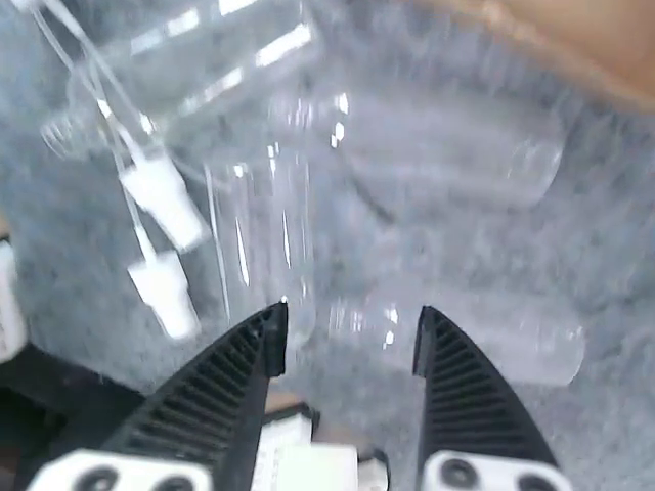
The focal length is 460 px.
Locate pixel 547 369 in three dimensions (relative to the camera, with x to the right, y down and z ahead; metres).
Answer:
(0.111, 0.065, 0.245)

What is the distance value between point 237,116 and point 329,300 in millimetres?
98

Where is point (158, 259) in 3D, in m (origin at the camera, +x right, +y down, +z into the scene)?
(-0.085, 0.006, 0.219)

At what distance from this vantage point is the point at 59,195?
0.708 ft

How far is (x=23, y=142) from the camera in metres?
0.21

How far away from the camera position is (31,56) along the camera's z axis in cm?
19.8

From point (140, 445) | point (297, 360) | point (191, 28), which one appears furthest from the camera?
point (297, 360)

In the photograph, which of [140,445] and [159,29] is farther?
[159,29]

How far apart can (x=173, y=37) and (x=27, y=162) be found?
0.293ft

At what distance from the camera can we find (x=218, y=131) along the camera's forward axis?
0.679 feet

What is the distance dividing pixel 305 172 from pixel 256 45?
0.188ft

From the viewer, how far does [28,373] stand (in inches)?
9.57

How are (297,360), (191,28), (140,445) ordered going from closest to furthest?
1. (140,445)
2. (191,28)
3. (297,360)

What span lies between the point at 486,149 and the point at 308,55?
0.294ft

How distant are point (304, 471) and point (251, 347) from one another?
0.17 m

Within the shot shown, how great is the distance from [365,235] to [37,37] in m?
0.17

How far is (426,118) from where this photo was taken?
0.677ft

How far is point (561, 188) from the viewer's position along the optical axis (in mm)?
216

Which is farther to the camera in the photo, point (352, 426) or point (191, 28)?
point (352, 426)

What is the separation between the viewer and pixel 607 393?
0.25 m

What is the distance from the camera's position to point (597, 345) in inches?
9.49

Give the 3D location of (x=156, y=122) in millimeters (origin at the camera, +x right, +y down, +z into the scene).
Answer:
(-80, -55, 205)
